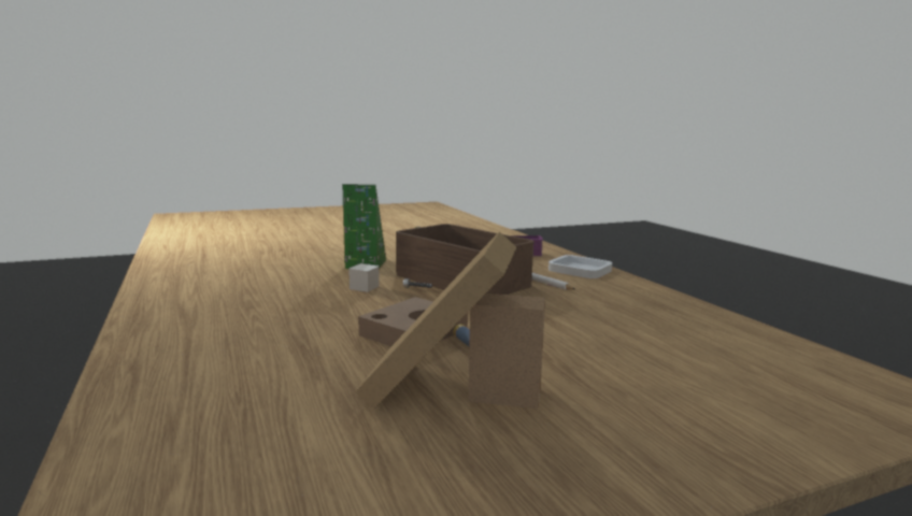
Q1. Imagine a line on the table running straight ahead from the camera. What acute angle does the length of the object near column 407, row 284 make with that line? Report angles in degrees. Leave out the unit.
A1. 72

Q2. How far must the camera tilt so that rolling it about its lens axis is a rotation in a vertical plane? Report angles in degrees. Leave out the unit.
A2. 13

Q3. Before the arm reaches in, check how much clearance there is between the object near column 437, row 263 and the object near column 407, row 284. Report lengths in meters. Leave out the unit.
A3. 0.012

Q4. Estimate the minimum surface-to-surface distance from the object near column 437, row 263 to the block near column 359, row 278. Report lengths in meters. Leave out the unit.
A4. 0.068

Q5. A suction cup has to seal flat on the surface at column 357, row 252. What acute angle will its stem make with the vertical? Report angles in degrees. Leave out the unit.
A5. 90

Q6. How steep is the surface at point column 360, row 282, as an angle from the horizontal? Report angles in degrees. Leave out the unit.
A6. 90

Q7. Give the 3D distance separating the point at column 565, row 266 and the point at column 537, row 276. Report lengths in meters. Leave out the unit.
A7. 0.087

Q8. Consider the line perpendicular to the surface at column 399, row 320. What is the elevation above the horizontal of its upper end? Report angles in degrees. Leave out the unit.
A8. 90

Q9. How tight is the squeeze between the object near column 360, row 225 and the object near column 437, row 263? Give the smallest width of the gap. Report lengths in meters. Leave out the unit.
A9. 0.044

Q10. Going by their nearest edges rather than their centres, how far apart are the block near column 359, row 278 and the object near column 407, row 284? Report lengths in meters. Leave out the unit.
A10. 0.043

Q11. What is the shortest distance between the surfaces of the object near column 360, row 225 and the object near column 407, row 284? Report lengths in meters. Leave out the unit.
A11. 0.123

